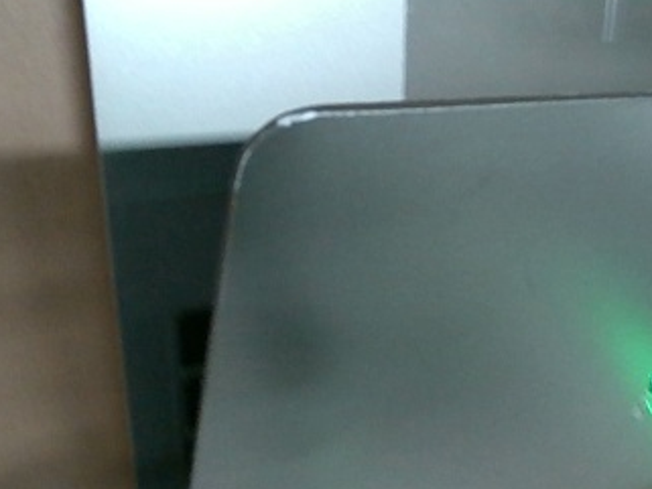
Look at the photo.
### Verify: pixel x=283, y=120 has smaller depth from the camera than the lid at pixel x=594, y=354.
Yes

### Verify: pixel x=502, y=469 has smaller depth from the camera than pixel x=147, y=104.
No

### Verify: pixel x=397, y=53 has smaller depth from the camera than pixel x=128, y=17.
No

